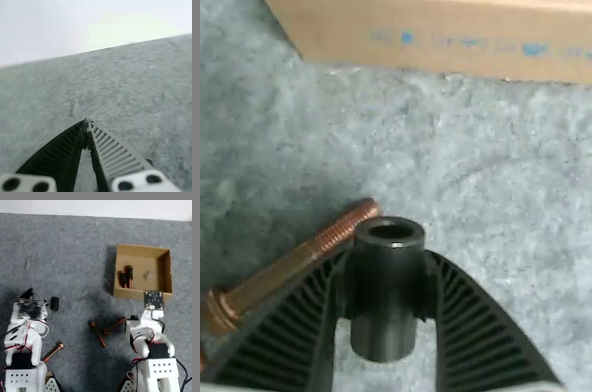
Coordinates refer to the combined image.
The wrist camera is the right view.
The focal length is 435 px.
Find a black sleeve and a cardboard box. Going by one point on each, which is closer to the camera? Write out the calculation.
Black sleeve: at (387, 282), depth ≈ 11.4 cm
Cardboard box: at (477, 31), depth ≈ 14.5 cm
Comparison: 11.4 < 14.5
Closer to the camera: black sleeve
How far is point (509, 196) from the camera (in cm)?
16.8
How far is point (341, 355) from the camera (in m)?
0.16
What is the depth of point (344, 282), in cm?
11.3
